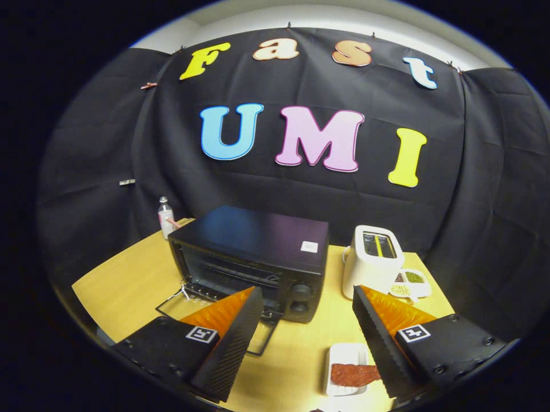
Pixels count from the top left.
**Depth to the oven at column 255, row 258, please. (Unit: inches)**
About 11.8 in from the camera.

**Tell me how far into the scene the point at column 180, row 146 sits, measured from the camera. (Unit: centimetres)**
That's 85.2 cm.

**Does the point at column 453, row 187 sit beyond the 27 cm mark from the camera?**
Yes

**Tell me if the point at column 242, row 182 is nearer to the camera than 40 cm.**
No

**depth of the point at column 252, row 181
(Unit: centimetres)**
Depth: 85.0 cm.

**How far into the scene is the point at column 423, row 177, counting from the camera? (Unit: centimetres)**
66.2 cm from the camera.

